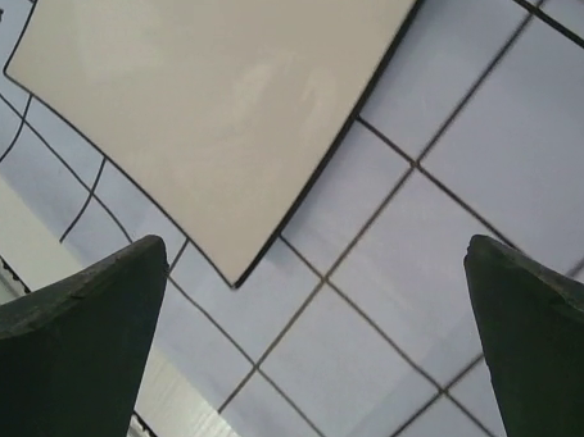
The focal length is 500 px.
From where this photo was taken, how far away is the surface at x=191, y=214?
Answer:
12.3 in
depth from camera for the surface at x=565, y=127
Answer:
7.8 in
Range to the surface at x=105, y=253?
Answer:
14.3 in
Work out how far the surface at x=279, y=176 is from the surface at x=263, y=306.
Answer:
3.2 in
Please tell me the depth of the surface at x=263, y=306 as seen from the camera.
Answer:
11.9 in
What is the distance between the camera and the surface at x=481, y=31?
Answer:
8.0 in
